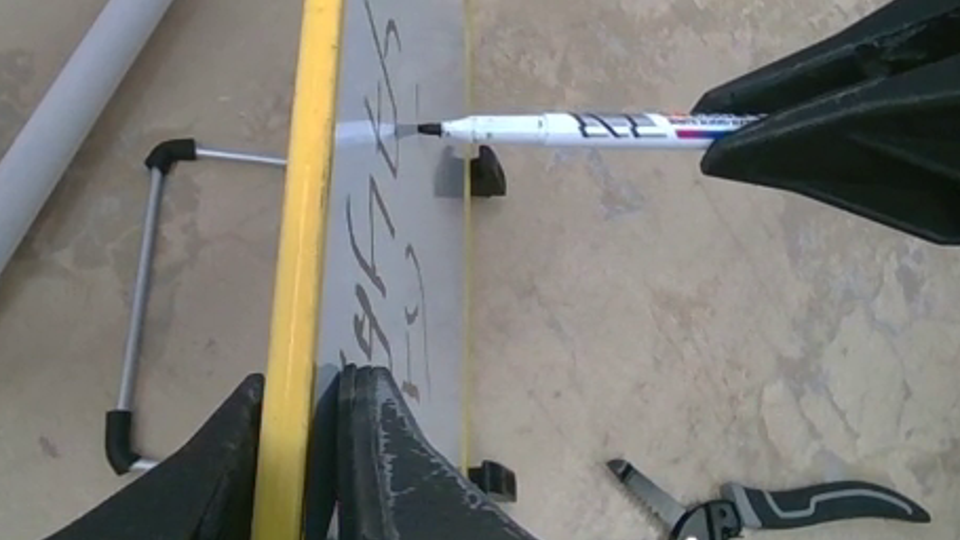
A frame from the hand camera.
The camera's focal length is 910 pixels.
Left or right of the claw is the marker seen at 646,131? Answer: right
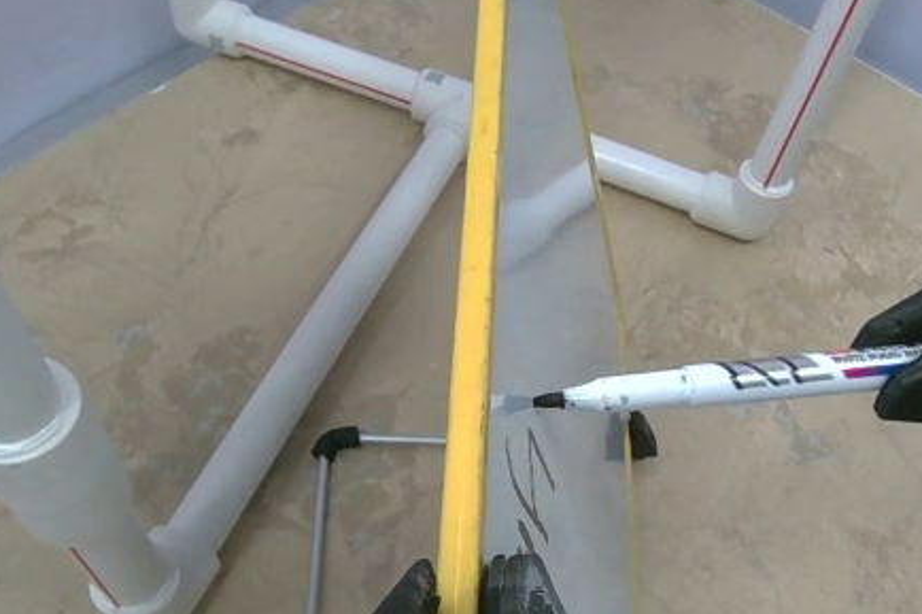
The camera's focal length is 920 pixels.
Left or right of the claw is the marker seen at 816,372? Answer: right
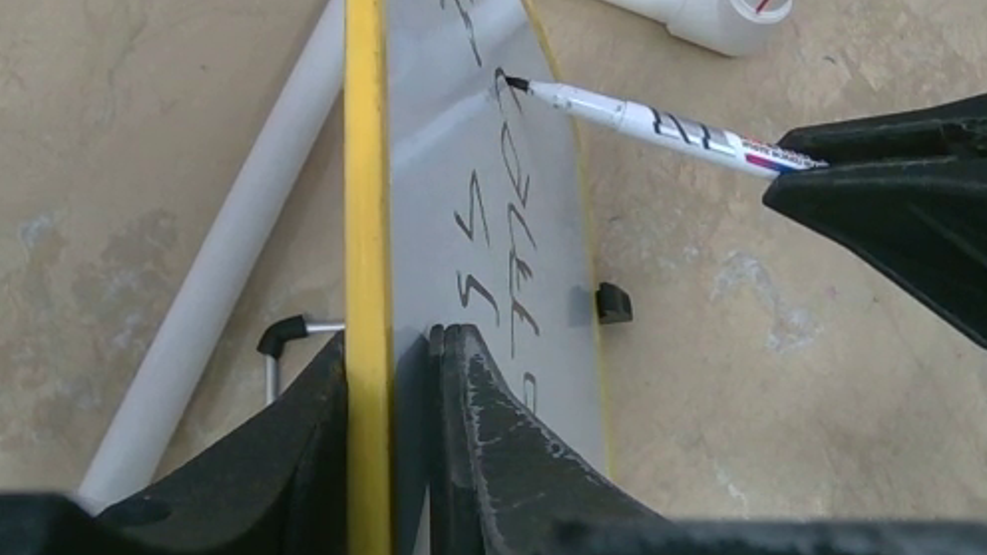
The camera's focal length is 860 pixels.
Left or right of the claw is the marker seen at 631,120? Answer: right
